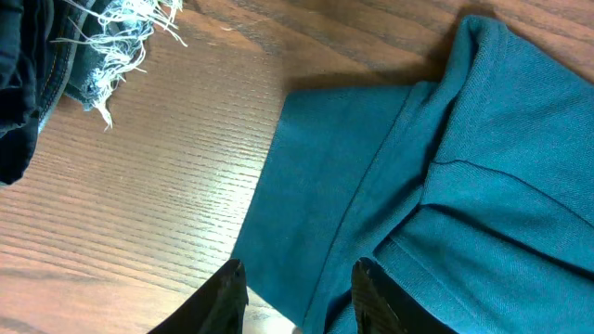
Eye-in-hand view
(1) Tell me the sideways offset of the blue cloth at pixel (x=464, y=139) relative to the end effector. [cm] No need to be exact. Just the number. Use signs: + is right.
Solution: +10
(2) The blue cloth at pixel (x=464, y=139): still ahead of the fingertips after they advance 17 centimeters in the direction they face? Reply YES or NO.
Solution: NO
